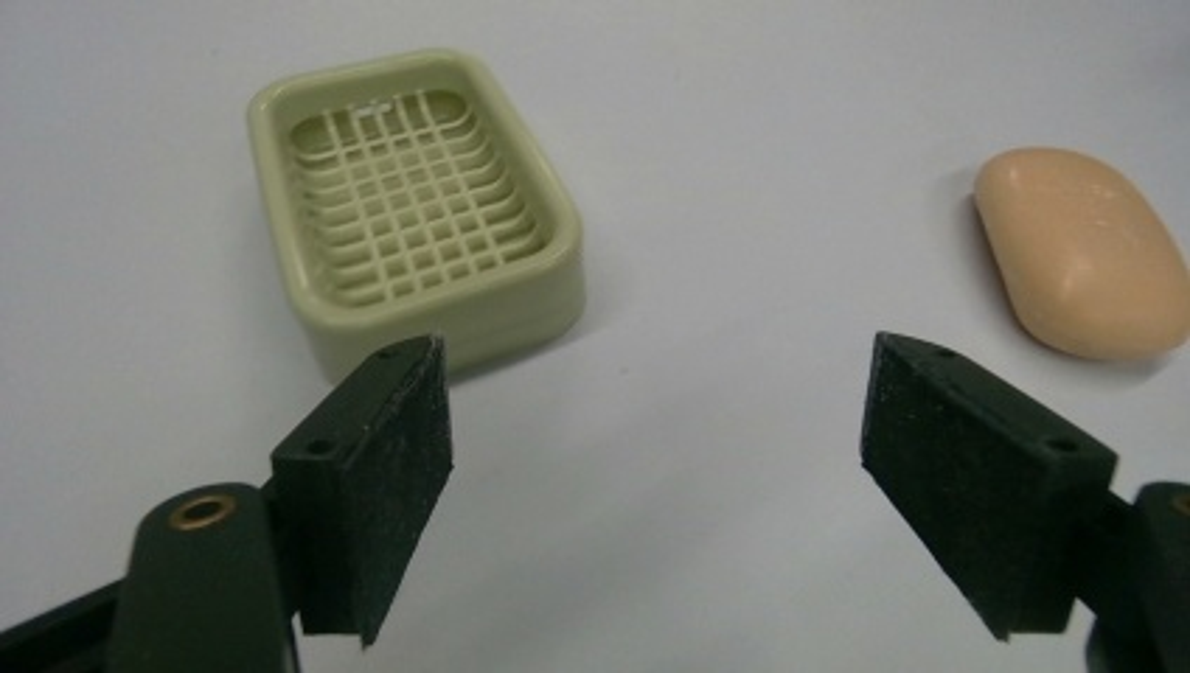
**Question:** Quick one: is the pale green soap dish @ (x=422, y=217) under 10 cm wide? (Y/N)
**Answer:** Y

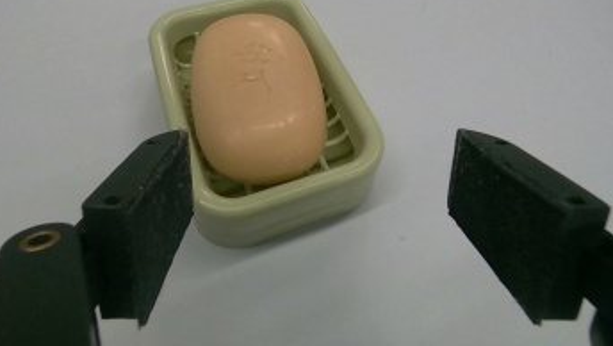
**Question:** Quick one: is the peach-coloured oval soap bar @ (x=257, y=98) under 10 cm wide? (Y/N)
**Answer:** Y

